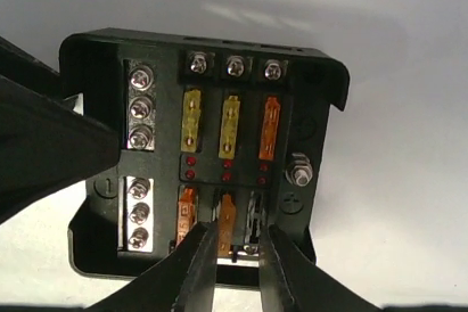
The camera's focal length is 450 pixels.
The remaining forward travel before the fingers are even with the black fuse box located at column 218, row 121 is 2.6 cm.
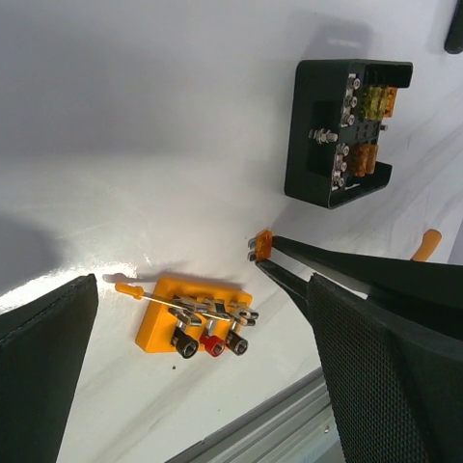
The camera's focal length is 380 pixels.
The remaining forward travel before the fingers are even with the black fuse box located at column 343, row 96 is 11.6 cm.
